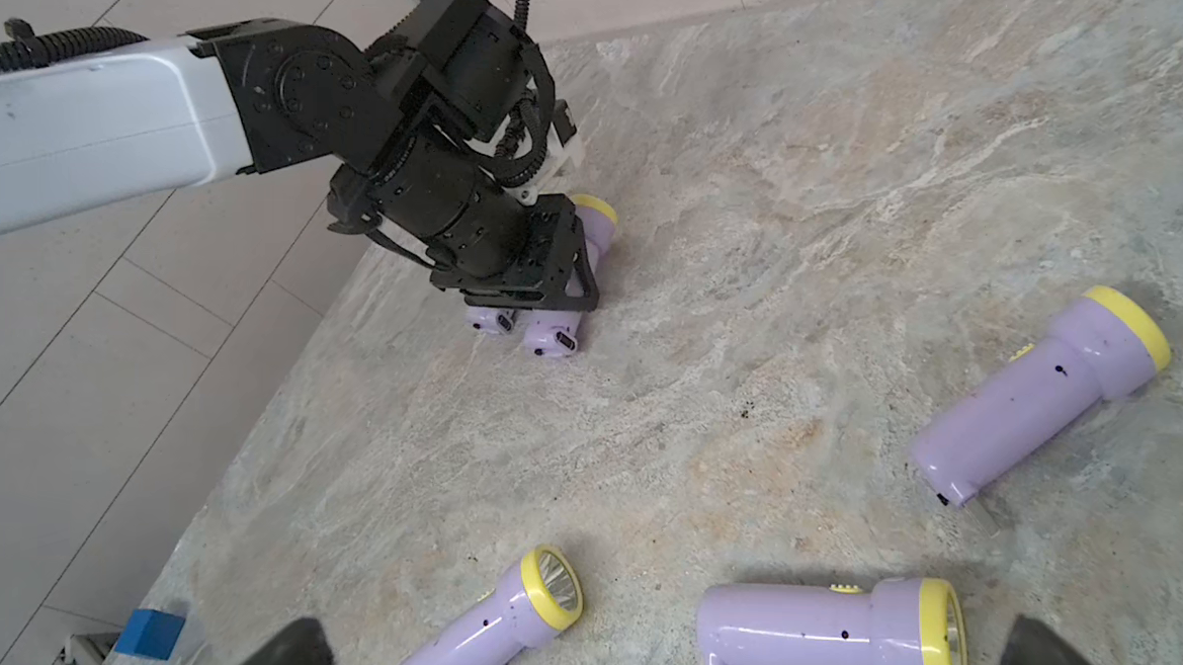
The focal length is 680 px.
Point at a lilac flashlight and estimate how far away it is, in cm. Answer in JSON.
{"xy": [1100, 356], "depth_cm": 31.8}
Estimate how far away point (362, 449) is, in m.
0.593
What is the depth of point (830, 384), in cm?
41.9
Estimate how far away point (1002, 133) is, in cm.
46.2
